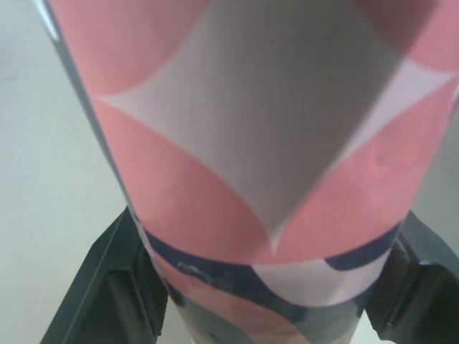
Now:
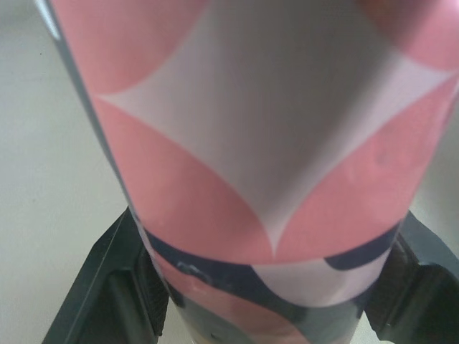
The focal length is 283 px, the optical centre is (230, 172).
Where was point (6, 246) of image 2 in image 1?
out of view
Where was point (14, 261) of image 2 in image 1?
out of view
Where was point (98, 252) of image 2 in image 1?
on the gripper
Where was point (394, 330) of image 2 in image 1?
on the gripper
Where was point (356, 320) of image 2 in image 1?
on the gripper
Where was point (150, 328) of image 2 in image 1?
on the gripper
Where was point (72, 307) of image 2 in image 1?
on the gripper
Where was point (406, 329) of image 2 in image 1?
on the gripper
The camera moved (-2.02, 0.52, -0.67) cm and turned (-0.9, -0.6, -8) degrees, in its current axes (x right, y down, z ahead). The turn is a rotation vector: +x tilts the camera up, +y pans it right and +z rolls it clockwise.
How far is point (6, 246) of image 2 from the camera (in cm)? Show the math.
In image 1: out of view, so can't triangulate
Depth by eye ≈ 12.4 cm
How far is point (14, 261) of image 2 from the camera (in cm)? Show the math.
In image 1: out of view, so can't triangulate
Depth by eye ≈ 12.0 cm
